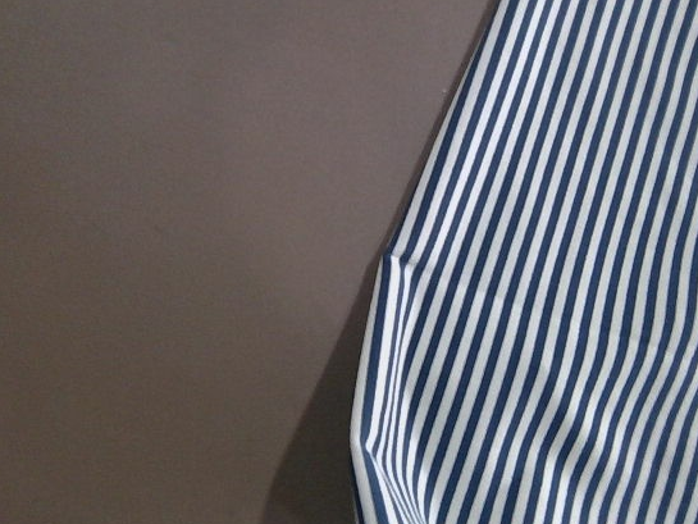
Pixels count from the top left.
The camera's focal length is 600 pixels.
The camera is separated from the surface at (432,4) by 213 millimetres.
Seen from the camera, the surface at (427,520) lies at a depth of 185 millimetres.
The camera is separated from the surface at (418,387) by 193 millimetres.
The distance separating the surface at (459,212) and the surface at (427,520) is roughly 101 millimetres.
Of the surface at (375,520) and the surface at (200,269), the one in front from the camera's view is the surface at (375,520).
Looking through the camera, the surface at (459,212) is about 203 millimetres away.
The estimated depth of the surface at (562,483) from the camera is 196 millimetres.
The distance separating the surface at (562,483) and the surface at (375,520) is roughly 75 millimetres.
